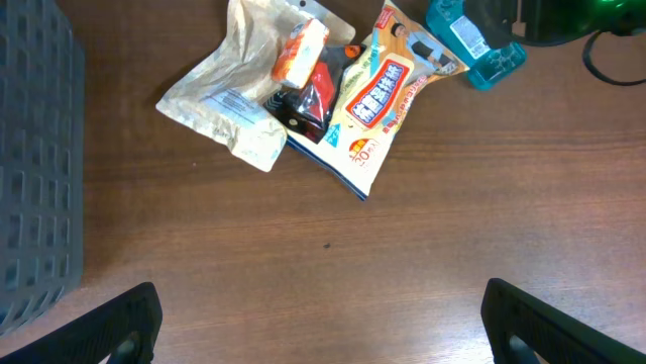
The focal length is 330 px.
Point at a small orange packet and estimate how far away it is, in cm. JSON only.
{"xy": [295, 65], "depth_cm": 36.2}
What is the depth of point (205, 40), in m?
0.427
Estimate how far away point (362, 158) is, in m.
0.393
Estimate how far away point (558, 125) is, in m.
0.452
